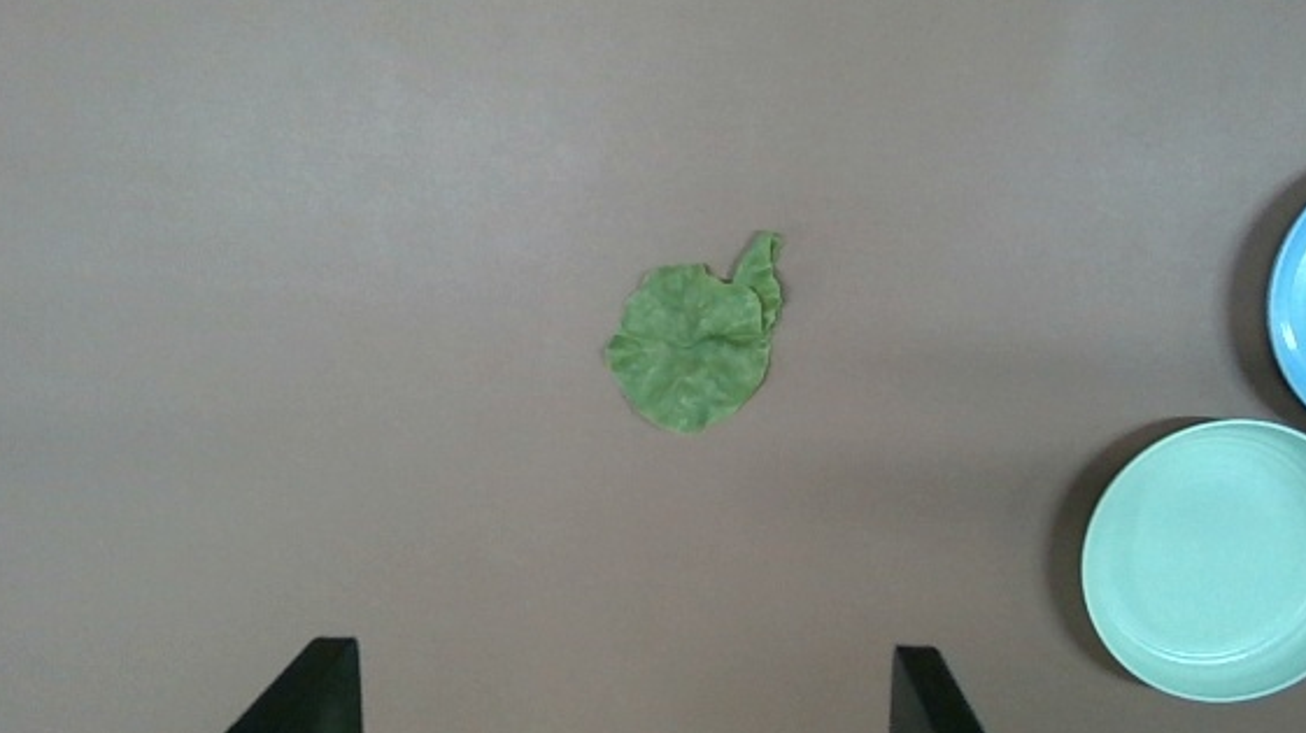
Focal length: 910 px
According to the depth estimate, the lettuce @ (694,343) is 61.1 centimetres from the camera.
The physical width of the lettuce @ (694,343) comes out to 11.9 centimetres.
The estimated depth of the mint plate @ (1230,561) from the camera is 62.2 centimetres.
